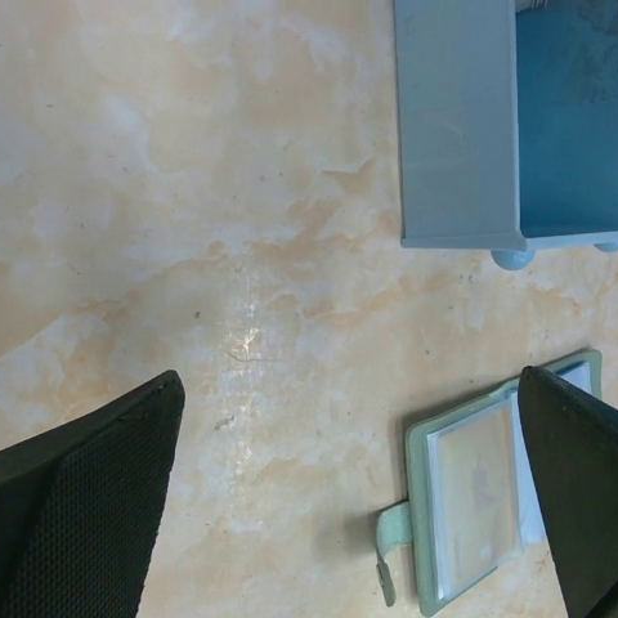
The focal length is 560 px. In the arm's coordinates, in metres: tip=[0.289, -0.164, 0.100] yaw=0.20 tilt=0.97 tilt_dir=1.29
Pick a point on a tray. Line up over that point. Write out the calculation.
Tray: pixel (572, 142)
Where the gripper would land: (233, 349)
Error right in the image ~ 0.138 m
Error up in the image ~ 0.090 m
Image right, in the arm's axes = (cos(yaw), sin(yaw)) = (cos(0.20), sin(0.20)) = (0.980, 0.199)
Image up, in the arm's axes = (-sin(yaw), cos(yaw)) = (-0.199, 0.980)
Move = error right * image right + error up * image up = 0.138 * (0.980, 0.199) + 0.090 * (-0.199, 0.980) = (0.117, 0.116) m
Target = tip + move = (0.289, -0.164) + (0.117, 0.116) = (0.406, -0.048) m
Length of the move = sqrt(0.117**2 + 0.116**2) = 0.165 m
Already lined up (within 0.02 m)? 0.165 >= 0.02, so no
